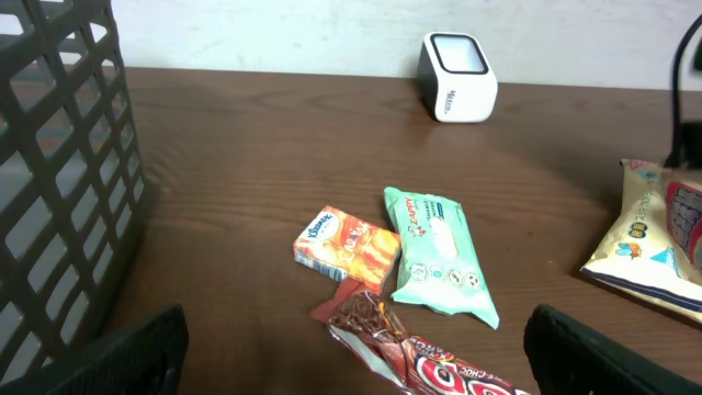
With respect to the gripper tips, the lateral displacement of the teal packet is 67 mm to the right.
The gap from the gripper tips to the barcode is around 184 mm.
The axial distance from the jaws to the yellow snack bag at [640, 262] is 161 mm.
Moving straight along its axis, the tool tip reaches the level of the teal packet after 140 mm.
Lining my fingers up with the yellow snack bag at [640, 262] takes a sideways move of 230 mm to the right.
